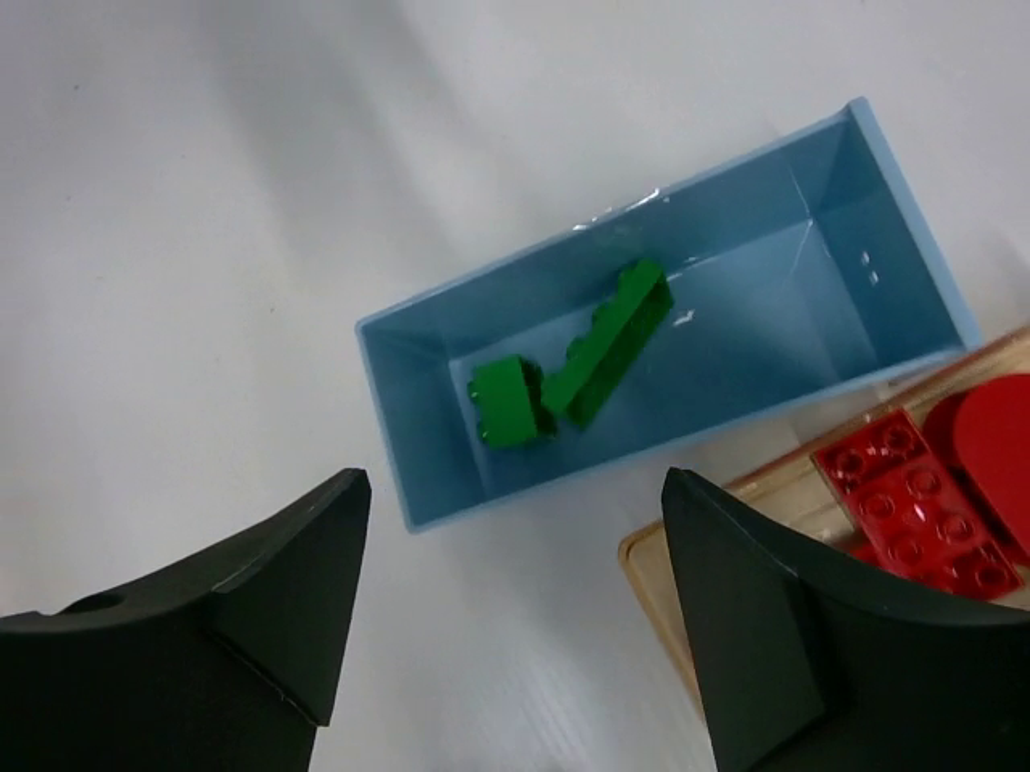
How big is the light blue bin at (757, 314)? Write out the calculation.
True size ≈ 16.6 cm
Edges: (378, 403), (923, 221)
Apparent size = √((923 - 378)² + (403 - 221)²) = 575 px
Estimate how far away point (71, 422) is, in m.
0.346
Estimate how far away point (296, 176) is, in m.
0.318
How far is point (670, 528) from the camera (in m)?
0.144
